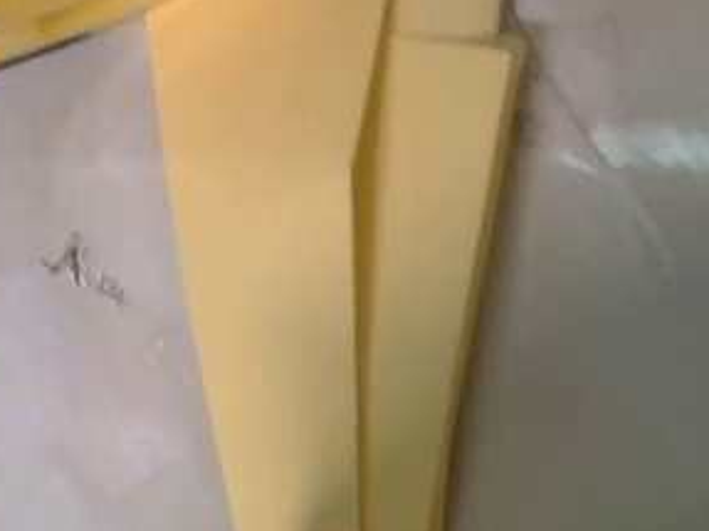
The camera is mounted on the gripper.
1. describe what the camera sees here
Pale yellow, flat-sided pieces that look like paper or card lie on a shiny greyish surface with a dark scuff mark on the left, and a brighter yellow thing pokes in at the top left corner.
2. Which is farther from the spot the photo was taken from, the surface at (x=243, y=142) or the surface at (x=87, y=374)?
surface at (x=87, y=374)
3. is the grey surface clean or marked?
marked, it has scuffs
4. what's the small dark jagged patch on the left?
a scuff or chipped mark on the surface
